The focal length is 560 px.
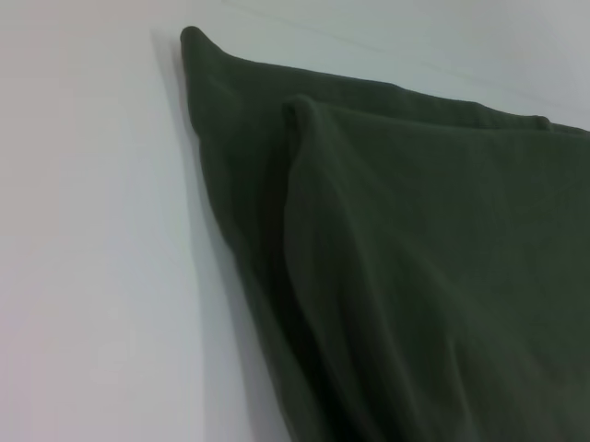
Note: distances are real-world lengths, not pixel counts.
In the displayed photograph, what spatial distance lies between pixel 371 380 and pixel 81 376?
0.104 metres

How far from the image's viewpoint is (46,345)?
17.8 cm

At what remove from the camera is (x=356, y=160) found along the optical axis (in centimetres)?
29.3

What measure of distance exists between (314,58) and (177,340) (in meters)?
0.200

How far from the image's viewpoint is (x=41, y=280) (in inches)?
7.42

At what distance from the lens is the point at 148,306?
0.657 feet

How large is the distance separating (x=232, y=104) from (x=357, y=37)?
0.131m

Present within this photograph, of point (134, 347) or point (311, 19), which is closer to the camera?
point (134, 347)

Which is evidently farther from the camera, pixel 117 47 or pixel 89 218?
pixel 117 47

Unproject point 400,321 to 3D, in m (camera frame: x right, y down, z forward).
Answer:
(0.046, 0.040, 0.232)

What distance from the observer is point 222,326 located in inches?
8.23

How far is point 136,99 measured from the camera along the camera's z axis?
25.2cm

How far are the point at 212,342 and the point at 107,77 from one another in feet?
0.425

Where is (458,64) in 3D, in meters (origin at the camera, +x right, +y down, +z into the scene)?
(0.122, -0.115, 0.406)

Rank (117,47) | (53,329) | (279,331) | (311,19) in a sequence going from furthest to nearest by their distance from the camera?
(311,19) > (117,47) > (279,331) > (53,329)

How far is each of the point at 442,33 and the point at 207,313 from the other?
0.311 m

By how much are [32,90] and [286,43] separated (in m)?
0.149

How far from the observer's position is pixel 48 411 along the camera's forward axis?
0.168m

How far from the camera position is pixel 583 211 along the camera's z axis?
34.5cm

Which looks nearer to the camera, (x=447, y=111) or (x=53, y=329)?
(x=53, y=329)

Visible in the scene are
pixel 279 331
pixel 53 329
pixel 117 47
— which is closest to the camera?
pixel 53 329

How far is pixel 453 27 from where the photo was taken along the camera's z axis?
0.436 metres

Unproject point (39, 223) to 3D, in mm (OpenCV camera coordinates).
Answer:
(-88, -1, 199)
